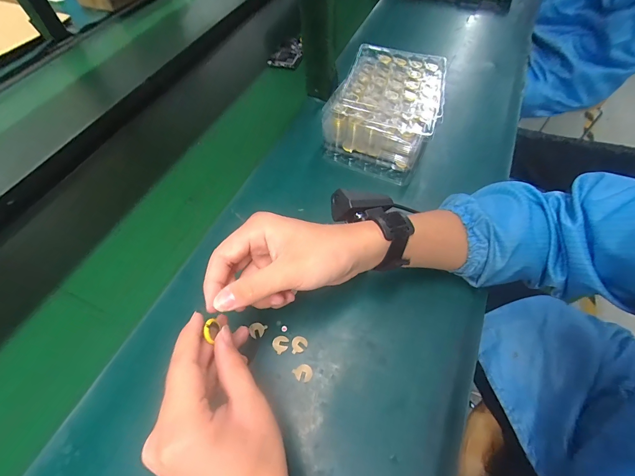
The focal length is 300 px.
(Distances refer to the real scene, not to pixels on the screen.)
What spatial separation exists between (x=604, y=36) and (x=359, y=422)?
114.0 centimetres

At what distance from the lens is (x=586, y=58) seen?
0.849m

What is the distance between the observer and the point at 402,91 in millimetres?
449

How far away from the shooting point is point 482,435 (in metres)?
0.527

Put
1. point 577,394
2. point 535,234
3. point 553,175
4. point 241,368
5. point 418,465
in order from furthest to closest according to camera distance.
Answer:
point 553,175, point 577,394, point 535,234, point 418,465, point 241,368

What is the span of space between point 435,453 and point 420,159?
0.359m

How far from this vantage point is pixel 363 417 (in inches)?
11.86

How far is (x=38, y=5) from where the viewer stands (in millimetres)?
665

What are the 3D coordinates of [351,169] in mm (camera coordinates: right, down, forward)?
(53, -107, 475)

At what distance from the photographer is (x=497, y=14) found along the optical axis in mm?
734

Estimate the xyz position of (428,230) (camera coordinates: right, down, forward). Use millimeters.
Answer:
(117, -8, 319)

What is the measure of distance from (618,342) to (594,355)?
45 mm

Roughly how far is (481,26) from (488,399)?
789 millimetres

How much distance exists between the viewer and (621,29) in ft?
2.576

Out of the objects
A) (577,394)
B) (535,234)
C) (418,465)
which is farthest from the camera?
(577,394)

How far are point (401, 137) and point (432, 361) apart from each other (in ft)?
0.936

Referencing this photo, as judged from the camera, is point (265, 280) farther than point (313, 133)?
No

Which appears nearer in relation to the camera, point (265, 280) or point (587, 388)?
point (265, 280)

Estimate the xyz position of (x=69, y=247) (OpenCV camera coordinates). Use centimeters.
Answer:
(-81.0, 2.9, 99.3)

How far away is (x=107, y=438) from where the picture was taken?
294mm

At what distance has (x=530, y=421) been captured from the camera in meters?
0.408

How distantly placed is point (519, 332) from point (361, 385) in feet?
0.996

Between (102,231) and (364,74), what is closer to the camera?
(364,74)
